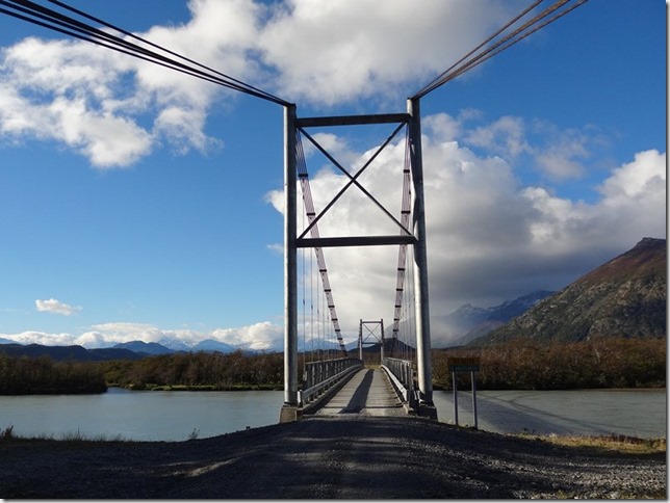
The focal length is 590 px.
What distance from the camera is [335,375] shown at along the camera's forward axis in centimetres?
2459

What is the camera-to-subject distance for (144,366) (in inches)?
2409

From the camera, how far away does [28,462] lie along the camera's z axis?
912 cm

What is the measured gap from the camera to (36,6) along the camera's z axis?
6422 millimetres

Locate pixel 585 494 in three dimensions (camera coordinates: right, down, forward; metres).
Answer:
(2.73, 2.65, 6.47)

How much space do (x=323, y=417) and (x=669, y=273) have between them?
908 centimetres

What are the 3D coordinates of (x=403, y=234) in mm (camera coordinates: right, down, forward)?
(1672, -421, 14539)

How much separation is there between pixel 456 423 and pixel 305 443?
7.62m

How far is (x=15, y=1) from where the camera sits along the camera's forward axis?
6148 millimetres

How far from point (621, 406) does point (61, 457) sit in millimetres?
32114

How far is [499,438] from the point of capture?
40.0 ft

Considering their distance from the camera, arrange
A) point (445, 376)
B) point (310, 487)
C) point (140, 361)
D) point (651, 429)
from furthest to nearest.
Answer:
point (140, 361) → point (445, 376) → point (651, 429) → point (310, 487)

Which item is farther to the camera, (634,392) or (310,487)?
(634,392)

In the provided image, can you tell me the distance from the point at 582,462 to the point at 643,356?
54.1 m

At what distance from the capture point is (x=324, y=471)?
22.4ft

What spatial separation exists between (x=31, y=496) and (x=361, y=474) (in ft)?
12.5

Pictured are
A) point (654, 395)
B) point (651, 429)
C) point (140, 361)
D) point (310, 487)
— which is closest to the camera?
point (310, 487)

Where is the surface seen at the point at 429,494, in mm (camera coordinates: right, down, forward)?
(939, 2424, 5910)

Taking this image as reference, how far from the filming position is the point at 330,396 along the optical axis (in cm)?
1925

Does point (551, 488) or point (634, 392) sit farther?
point (634, 392)

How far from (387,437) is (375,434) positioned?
1.15 ft

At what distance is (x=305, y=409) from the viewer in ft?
45.8

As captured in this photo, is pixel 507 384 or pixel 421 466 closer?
pixel 421 466
